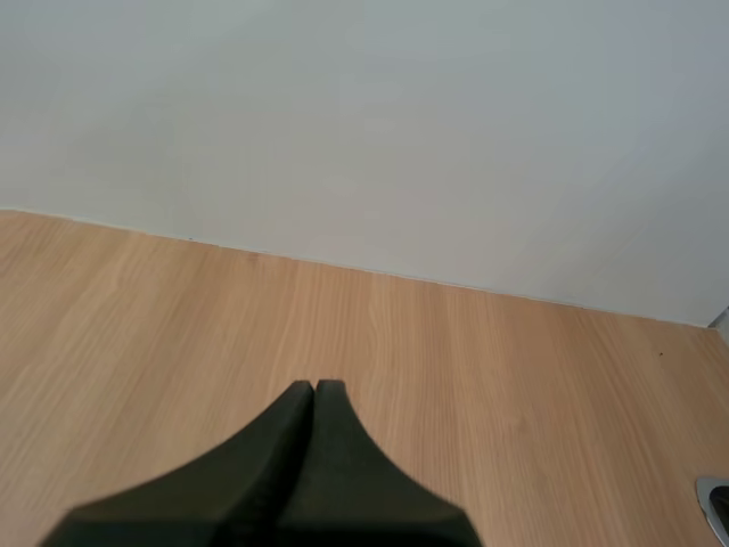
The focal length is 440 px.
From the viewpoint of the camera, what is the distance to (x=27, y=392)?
0.334 m

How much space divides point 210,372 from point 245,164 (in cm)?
18.9

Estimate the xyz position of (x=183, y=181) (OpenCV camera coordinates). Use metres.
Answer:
(-0.177, -0.093, 0.425)

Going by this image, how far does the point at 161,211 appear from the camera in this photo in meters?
0.451

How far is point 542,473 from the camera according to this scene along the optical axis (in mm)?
357

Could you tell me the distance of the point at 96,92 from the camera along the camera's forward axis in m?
0.370

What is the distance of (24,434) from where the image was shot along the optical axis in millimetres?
311

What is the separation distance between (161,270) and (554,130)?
395mm

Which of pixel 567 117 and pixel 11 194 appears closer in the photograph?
pixel 567 117

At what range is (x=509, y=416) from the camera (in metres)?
0.392

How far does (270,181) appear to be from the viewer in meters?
0.419

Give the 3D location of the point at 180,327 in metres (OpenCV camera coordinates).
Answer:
(-0.171, 0.045, 0.403)

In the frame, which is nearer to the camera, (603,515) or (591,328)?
(603,515)

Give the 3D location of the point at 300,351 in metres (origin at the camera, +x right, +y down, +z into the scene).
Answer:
(-0.062, 0.067, 0.405)

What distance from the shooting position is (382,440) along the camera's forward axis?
354 mm

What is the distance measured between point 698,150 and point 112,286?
549mm

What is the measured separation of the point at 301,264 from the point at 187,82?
0.210 meters

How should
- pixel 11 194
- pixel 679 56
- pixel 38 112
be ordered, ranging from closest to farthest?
pixel 679 56 → pixel 38 112 → pixel 11 194

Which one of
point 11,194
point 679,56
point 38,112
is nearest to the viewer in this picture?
point 679,56

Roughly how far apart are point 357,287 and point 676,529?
0.342m

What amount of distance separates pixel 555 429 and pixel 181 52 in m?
0.444

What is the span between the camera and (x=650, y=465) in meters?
0.379
